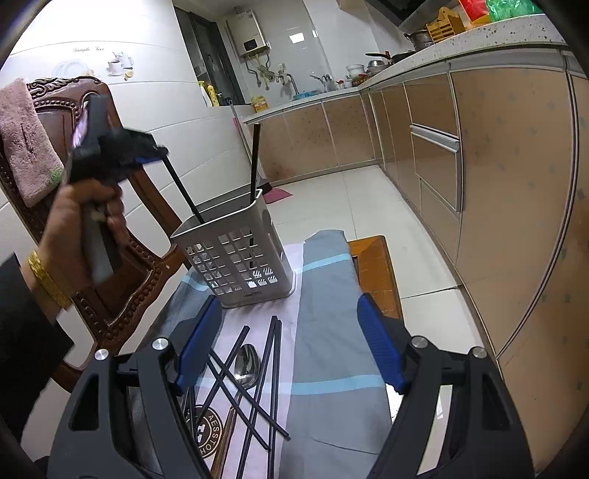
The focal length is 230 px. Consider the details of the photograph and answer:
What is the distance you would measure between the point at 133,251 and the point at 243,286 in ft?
0.721

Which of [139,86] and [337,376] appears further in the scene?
[139,86]

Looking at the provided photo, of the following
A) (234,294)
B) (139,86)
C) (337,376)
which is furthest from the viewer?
(139,86)

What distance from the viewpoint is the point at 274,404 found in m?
0.196

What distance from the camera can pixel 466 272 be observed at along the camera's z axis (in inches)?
23.37

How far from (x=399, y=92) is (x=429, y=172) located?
1.349 feet

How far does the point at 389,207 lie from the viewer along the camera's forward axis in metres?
1.332

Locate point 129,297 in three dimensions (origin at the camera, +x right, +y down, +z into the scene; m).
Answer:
(-0.279, 0.101, 0.309)

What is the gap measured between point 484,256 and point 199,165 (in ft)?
4.755

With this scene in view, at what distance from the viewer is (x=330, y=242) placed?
1.349ft

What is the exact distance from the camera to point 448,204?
2.190ft

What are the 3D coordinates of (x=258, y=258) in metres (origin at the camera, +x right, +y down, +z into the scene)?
(-0.046, 0.026, 0.315)

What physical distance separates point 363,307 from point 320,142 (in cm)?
219.5

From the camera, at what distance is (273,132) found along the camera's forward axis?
2064 millimetres

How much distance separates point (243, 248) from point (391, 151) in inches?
53.88

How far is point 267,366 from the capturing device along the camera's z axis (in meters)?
0.249

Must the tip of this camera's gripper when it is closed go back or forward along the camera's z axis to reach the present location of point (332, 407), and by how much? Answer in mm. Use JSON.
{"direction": "forward", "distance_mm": 45}

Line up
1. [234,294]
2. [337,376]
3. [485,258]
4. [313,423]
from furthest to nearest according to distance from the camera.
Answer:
[485,258], [234,294], [337,376], [313,423]

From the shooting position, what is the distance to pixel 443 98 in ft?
1.514

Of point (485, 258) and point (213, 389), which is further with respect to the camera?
point (485, 258)

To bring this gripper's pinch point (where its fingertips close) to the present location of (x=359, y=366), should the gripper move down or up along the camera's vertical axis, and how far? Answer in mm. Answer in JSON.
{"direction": "down", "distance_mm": 97}

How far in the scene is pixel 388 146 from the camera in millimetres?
1366

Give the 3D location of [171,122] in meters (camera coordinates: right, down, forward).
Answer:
(-0.674, -0.653, 1.024)

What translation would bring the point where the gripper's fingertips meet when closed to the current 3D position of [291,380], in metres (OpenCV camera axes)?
(-0.001, 0.123, 0.092)

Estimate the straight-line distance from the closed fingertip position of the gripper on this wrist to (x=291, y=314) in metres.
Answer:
0.197

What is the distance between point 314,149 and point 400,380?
225.8 cm

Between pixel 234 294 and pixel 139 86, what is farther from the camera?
pixel 139 86
